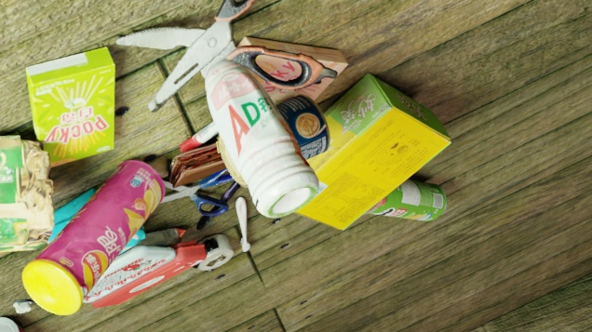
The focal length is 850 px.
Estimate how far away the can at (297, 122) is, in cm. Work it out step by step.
Edges: (223, 162), (324, 117)
Real size ≈ 12.8 cm
Size in pixels = √((324 - 223)² + (162 - 117)²) = 111 px
Depth = focal length · real size / size in pixels = 850 · 12.8 / 111 = 98.0 cm
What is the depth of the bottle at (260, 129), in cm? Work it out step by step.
Edges: (207, 68), (296, 210)
Real size ≈ 17.3 cm
Size in pixels = √((296 - 207)² + (210 - 68)²) = 168 px
Depth = focal length · real size / size in pixels = 850 · 17.3 / 168 = 87.5 cm
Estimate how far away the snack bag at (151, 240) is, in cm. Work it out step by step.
Edges: (124, 250), (186, 229)
Real size ≈ 9.6 cm
Size in pixels = √((186 - 124)² + (250 - 229)²) = 65 px
Depth = focal length · real size / size in pixels = 850 · 9.6 / 65 = 125.5 cm
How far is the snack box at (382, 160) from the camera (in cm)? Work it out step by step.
Edges: (298, 212), (425, 106)
Real size ≈ 22.8 cm
Size in pixels = √((425 - 298)² + (212 - 106)²) = 165 px
Depth = focal length · real size / size in pixels = 850 · 22.8 / 165 = 117.5 cm
